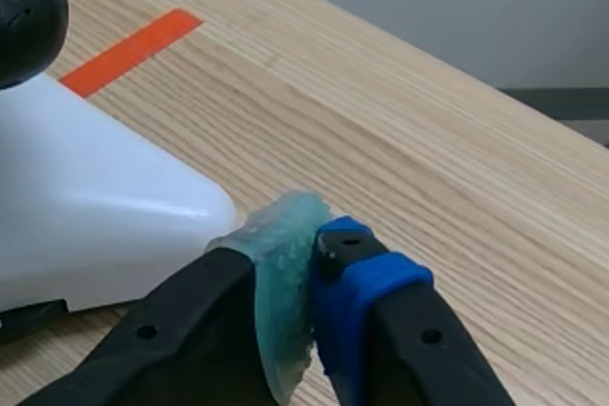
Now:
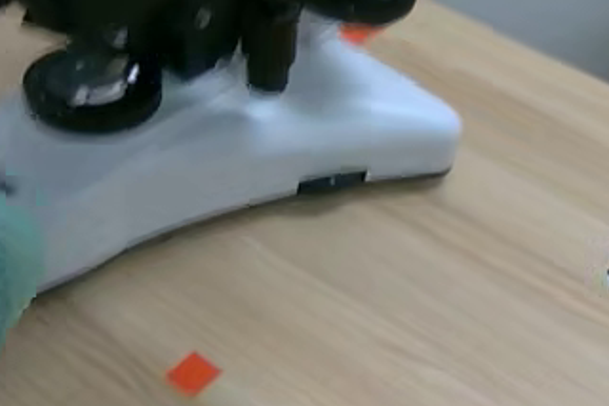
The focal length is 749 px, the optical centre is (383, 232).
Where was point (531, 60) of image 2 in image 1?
[413, 70]
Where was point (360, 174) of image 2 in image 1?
[55, 304]
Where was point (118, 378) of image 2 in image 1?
out of view
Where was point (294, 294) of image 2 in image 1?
out of view
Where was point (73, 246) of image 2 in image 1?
out of view
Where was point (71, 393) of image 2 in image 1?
out of view
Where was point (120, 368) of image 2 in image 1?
out of view
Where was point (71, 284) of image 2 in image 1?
out of view
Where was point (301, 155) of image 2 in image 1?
out of view
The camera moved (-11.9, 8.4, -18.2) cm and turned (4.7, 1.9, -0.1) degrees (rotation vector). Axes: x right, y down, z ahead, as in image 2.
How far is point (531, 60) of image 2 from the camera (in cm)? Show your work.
Same point in image 1: (413, 70)
Lens distortion: small
Corrected for the turn = (413, 70) rotated by (-4.7, -1.9, 0.1) degrees = (388, 133)
Shift in x = 388 - 531 = -143 px
Pixels from centre = 388 - 383 = 5 px
Depth = (focal length * move right - pixels from centre * move ahead) / shift = (749 * (-11.9) - 5 * (-18.2)) / (-143) = (-8913.1 - (-91)) / (-143) = -8822.1 / (-143) = 61.7 cm
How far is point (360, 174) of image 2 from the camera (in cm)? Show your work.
Same point in image 1: (55, 304)
Lens distortion: small
Corrected for the turn = (55, 304) rotated by (-4.7, -1.9, 0.1) degrees = (21, 368)
Shift in x = 21 - 360 = -339 px
Pixels from centre = 21 - 383 = -362 px
Depth = (focal length * move right - pixels from centre * move ahead) / shift = (749 * (-11.9) - (-362) * (-18.2)) / (-339) = (-8913.1 - 6588.4) / (-339) = -15501.5 / (-339) = 45.7 cm
